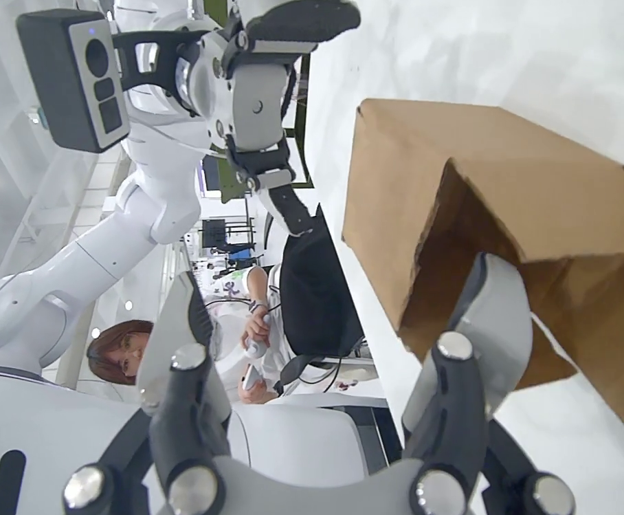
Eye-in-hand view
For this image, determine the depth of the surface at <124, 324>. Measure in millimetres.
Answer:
Roughly 1065 millimetres
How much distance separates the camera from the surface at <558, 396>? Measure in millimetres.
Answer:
Roughly 151 millimetres
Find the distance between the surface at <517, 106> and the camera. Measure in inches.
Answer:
Roughly 6.3 inches
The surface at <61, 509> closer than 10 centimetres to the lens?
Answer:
No
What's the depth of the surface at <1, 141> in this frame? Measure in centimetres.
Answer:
Roughly 436.2 centimetres
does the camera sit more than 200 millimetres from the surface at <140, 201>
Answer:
Yes
